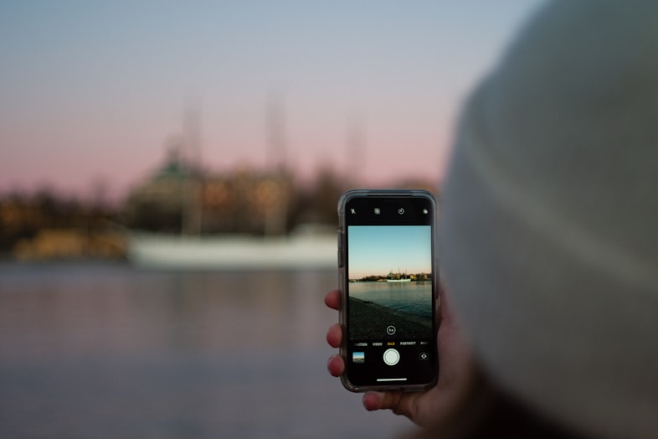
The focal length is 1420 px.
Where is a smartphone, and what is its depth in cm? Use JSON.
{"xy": [388, 290], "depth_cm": 104.4}
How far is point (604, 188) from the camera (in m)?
0.633
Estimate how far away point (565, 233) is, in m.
0.638
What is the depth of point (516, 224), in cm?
64.9
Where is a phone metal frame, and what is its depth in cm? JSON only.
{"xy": [345, 281], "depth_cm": 104.5}
